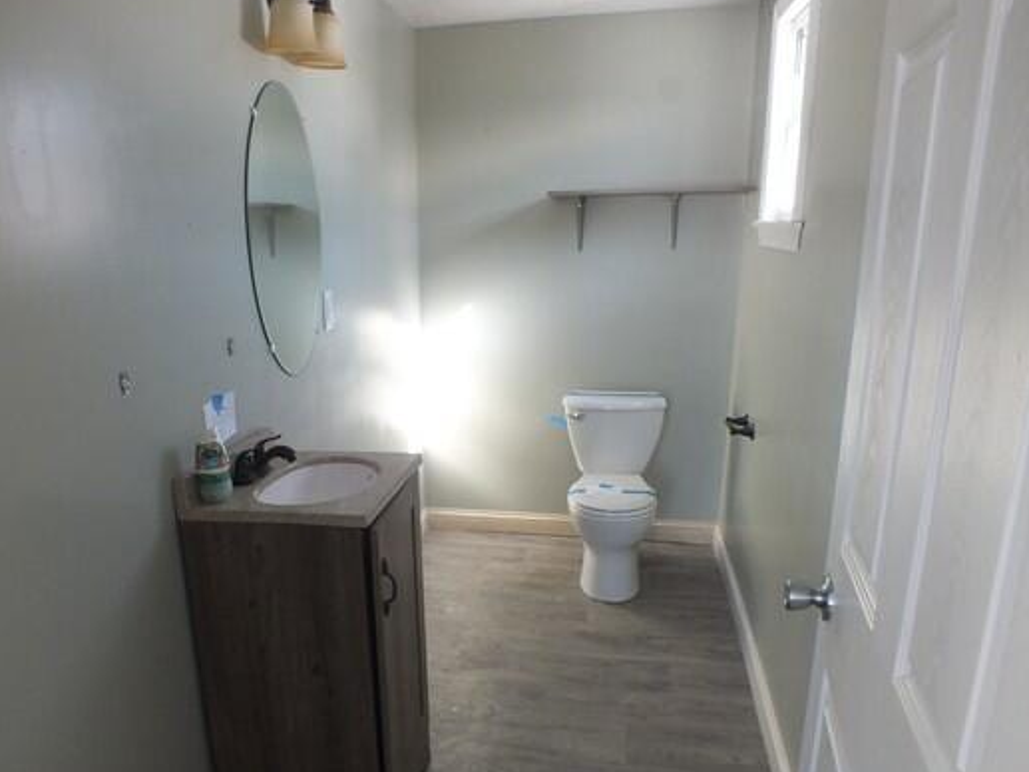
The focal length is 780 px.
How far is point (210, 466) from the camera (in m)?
1.767
